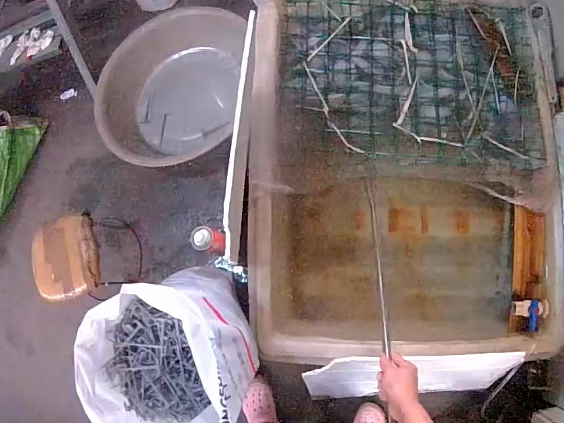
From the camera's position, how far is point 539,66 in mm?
951

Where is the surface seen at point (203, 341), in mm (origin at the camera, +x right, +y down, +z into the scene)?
(-141, 224, 690)

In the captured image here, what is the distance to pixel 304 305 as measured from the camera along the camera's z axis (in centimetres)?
109.1

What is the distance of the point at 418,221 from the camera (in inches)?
43.56

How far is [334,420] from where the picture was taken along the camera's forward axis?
106.0 cm

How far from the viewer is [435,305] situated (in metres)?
1.063

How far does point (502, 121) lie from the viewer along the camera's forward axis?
97.9 centimetres

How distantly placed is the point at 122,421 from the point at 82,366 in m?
0.142

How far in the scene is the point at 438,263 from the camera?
1.075 m

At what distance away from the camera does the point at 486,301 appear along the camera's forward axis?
1010mm

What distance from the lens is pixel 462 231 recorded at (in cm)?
106.8

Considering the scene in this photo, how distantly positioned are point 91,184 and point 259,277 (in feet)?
2.469

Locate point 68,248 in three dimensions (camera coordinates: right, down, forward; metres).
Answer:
(-0.589, 0.077, 1.030)

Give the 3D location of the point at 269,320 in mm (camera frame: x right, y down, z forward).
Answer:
(-31, 253, 948)
